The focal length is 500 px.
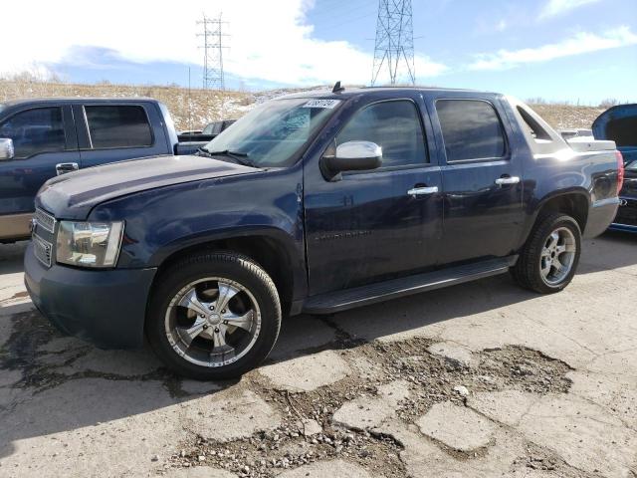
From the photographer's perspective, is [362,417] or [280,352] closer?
[362,417]

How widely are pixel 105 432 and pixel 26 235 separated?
12.4 feet

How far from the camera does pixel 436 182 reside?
12.3 feet

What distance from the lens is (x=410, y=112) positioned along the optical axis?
3799 mm

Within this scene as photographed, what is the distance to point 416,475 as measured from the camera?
230cm

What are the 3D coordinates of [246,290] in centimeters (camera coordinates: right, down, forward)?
(-45, 32, 306)

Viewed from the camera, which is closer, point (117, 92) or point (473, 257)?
point (473, 257)

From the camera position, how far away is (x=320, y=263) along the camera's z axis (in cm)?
333

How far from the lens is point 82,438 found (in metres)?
2.54

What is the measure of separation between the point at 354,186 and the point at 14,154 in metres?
4.16

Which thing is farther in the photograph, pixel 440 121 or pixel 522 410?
pixel 440 121

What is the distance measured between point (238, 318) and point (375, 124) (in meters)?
1.70

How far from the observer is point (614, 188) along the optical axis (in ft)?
16.6

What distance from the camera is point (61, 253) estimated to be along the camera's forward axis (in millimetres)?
2857

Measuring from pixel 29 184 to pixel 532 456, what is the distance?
5.45m

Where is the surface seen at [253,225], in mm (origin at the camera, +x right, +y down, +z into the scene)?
(-397, -82, 3020)

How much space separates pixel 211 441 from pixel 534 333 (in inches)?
104

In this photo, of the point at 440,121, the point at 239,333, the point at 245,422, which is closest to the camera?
the point at 245,422

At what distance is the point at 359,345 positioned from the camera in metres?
3.64

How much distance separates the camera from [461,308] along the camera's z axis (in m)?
4.40

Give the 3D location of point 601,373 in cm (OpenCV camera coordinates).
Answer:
(187, 89, 328)

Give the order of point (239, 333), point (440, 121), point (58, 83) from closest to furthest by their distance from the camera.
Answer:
point (239, 333) → point (440, 121) → point (58, 83)

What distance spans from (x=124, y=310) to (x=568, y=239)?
406 cm
